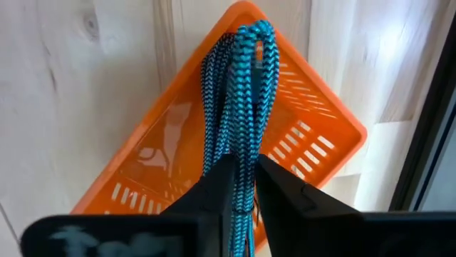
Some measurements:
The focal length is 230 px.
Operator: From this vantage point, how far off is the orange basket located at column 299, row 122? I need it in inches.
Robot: Approximately 7.2 in.
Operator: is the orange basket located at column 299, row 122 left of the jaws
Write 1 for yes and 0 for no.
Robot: 0
